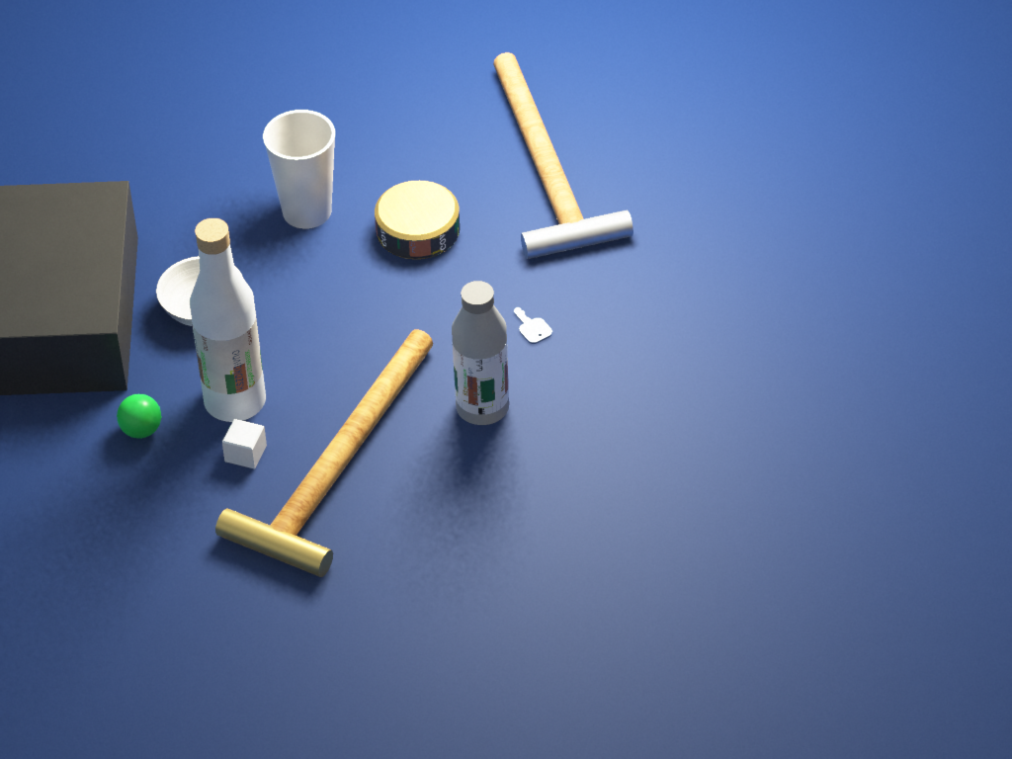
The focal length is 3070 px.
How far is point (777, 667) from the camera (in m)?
2.733
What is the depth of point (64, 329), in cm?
291.7
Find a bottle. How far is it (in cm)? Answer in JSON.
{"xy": [225, 329], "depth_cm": 284.8}
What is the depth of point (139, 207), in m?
3.142
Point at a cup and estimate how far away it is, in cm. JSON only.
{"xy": [302, 165], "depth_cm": 303.6}
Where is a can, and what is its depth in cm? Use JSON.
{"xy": [417, 219], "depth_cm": 307.0}
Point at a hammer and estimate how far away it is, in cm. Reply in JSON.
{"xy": [325, 471], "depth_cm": 286.7}
